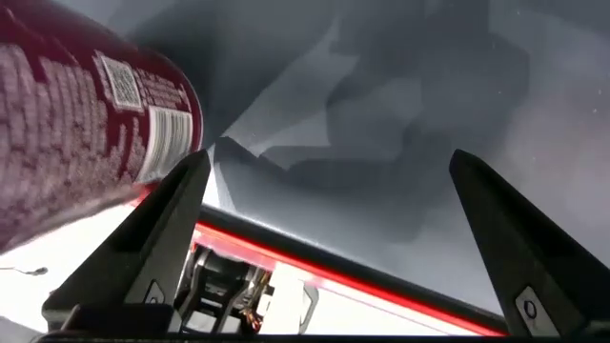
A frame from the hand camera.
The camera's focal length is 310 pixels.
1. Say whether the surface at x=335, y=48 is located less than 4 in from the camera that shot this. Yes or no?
No.
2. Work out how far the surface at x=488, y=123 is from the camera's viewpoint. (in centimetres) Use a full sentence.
Looking through the camera, the surface at x=488, y=123 is about 14 cm away.
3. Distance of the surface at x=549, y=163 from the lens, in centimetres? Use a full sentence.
The estimated depth of the surface at x=549, y=163 from the camera is 14 cm.
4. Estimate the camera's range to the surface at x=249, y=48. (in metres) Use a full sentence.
Looking through the camera, the surface at x=249, y=48 is about 0.14 m away.
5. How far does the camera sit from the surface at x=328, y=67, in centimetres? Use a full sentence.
The distance between the lens and the surface at x=328, y=67 is 14 cm.
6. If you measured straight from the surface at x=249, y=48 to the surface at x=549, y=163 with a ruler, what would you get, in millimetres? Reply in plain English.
Straight-line distance, the surface at x=249, y=48 to the surface at x=549, y=163: 151 mm.
